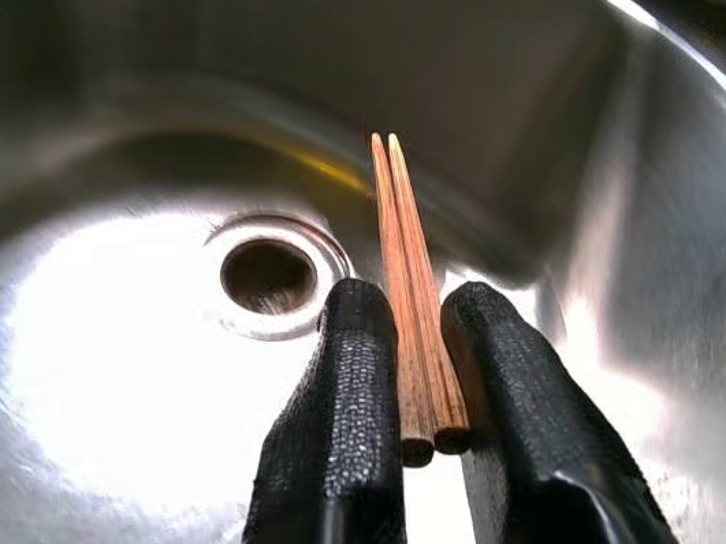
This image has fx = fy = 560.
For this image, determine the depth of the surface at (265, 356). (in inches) Looks like 13 inches.
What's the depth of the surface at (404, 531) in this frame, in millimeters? It's roughly 63 millimeters from the lens.
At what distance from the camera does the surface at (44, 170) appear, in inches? The surface at (44, 170) sits about 14 inches away.
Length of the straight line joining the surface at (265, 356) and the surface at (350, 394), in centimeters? Best guess: 28 centimeters.
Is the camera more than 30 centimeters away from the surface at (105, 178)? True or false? true
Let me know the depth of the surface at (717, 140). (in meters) Maybe 0.25 meters.
